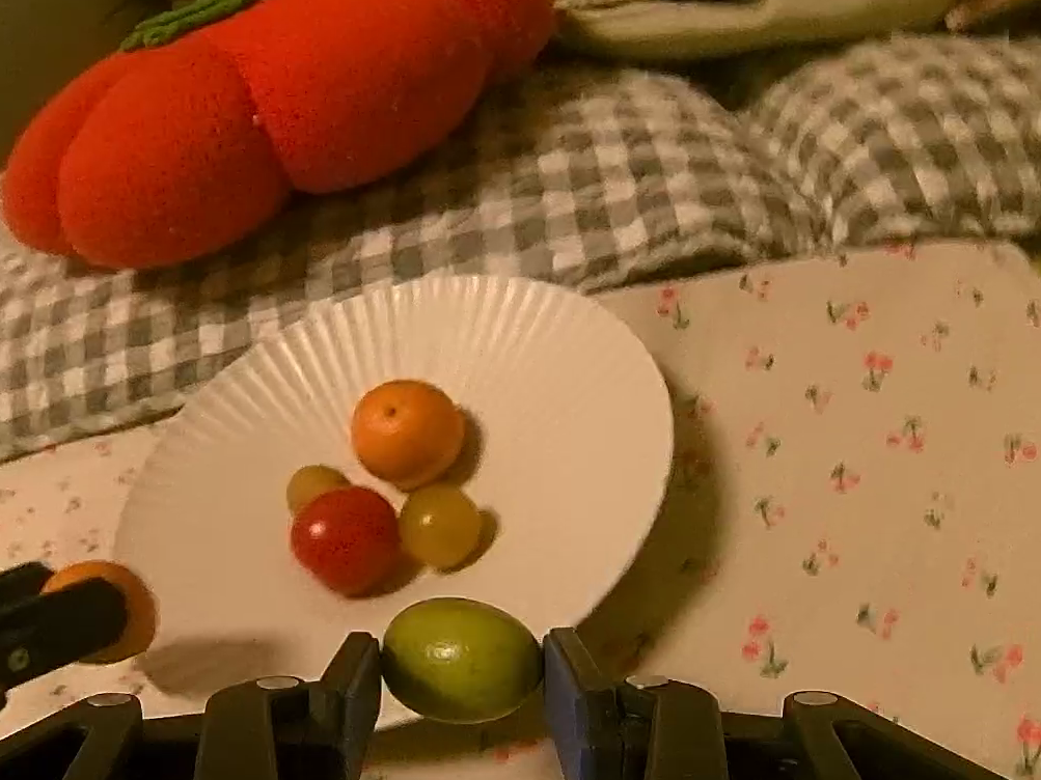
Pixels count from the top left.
Versus the white plate at (562,389), is the red tomato at (343,539) further right or further left in the image?
Left.

Is the green fruit at (458,661) farther from the camera or closer to it than the white plate at (562,389)?
Closer.

Relative to the green fruit at (458,661), is the red tomato at (343,539) farther from or closer to the camera?
Farther.

Compared with the white plate at (562,389), is the green fruit at (458,661) down or up in the picture?
Down.

With fingers that open to 25 millimetres, is the red tomato at (343,539) too wide for the gripper to close around it? Reply YES or NO.
YES.

If the white plate at (562,389) is your reference, is the red tomato at (343,539) up or down in this image?
Down.

